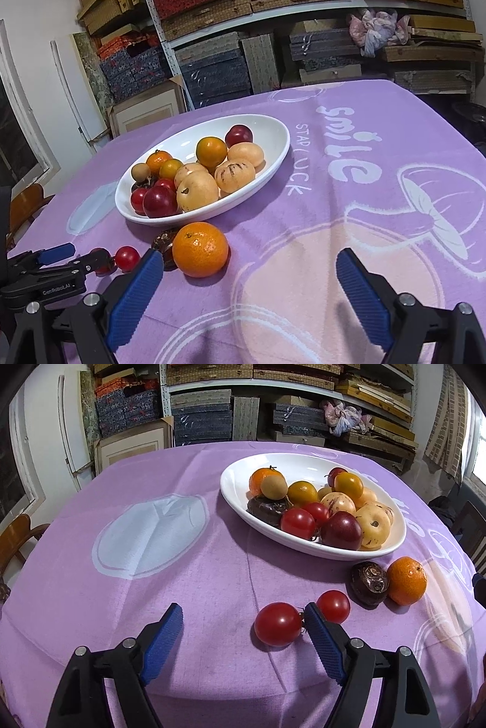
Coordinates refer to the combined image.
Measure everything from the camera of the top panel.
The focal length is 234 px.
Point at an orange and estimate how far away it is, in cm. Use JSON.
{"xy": [200, 248], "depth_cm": 17.4}
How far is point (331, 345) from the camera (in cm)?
11.9
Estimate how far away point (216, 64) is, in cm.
120.6
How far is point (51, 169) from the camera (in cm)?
107.9
